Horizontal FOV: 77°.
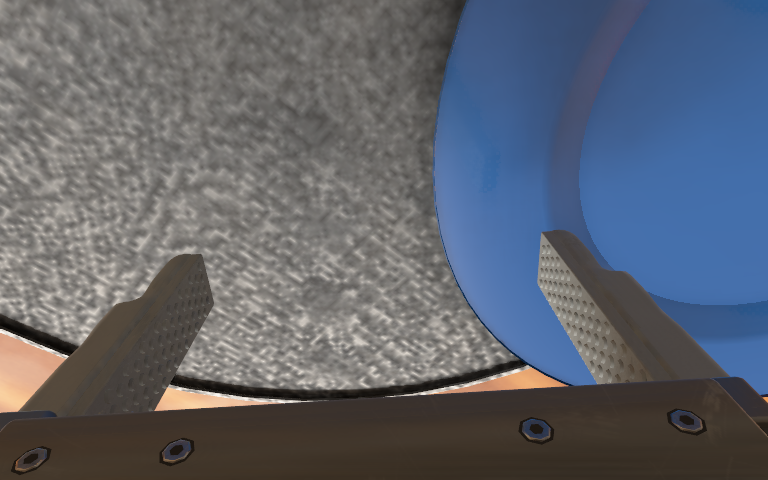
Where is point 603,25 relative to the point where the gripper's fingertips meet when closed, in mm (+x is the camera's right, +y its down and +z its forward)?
(73, -77, -10)

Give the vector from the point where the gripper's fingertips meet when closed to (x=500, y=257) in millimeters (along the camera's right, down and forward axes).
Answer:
(52, -2, 36)

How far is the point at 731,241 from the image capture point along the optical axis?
0.707 feet

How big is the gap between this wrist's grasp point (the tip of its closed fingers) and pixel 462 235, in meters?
0.046

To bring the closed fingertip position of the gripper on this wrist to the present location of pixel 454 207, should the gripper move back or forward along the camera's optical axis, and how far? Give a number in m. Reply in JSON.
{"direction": "forward", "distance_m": 0.020}

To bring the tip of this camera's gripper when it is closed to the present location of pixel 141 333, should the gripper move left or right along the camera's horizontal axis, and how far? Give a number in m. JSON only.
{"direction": "left", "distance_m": 0.056}

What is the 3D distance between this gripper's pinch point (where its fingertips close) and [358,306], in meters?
0.078

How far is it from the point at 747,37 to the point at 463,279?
0.427ft

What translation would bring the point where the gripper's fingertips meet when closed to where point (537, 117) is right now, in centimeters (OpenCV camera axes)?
(5.7, -5.2, 0.4)

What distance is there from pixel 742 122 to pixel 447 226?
0.385 ft

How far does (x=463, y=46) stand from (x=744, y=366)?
22.3 cm

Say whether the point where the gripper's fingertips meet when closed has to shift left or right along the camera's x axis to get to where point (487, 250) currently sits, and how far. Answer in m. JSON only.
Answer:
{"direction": "right", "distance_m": 0.046}

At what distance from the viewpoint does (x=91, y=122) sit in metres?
0.182

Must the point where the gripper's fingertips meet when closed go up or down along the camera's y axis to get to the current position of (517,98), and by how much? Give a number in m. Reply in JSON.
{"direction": "up", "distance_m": 0.057}

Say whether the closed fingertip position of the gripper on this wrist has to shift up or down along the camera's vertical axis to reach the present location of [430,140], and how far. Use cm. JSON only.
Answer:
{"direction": "up", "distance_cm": 4.9}

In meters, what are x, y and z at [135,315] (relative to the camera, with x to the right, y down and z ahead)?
(-0.064, 0.019, 0.125)

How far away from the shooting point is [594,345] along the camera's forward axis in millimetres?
121

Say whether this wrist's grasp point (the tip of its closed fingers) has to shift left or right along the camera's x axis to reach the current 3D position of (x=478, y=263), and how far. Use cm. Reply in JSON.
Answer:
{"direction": "right", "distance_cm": 4.3}

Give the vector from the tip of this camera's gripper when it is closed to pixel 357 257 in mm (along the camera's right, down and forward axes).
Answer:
(-8, -2, 58)

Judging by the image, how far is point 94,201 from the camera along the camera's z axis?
0.200 m
